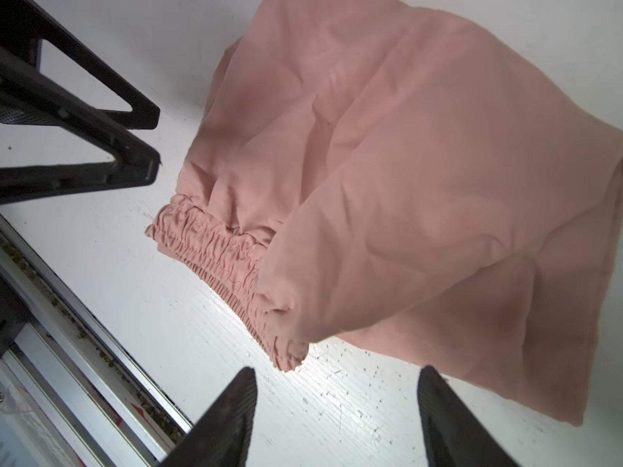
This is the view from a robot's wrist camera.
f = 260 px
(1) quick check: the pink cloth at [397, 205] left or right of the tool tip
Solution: Right.
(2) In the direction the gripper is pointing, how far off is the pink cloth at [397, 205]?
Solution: 3.0 in.
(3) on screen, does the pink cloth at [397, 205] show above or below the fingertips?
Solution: Above.
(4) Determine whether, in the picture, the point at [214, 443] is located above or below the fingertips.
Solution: Below.
